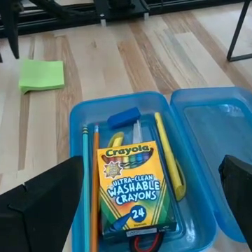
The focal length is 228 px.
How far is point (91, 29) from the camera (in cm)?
55.4
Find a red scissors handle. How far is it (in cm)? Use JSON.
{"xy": [143, 241], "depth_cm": 23.7}
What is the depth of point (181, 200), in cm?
27.2
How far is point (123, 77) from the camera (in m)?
0.431
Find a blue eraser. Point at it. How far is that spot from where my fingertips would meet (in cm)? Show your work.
Where the fingertips would meet: pixel (154, 165), depth ≈ 10.9 cm
Blue eraser: pixel (124, 117), depth ≈ 34.4 cm
Ahead = object depth − fingertip depth = 34.4 − 10.9 = 23.5 cm
Right of the fingertips ≈ -2.2 cm
Down from the fingertips ≈ -3.3 cm
Distance = √(ahead² + right² + down²) = √(23.5² + (-2.2)² + (-3.3)²) = 23.8 cm
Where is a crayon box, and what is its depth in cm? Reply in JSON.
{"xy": [133, 185], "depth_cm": 24.1}
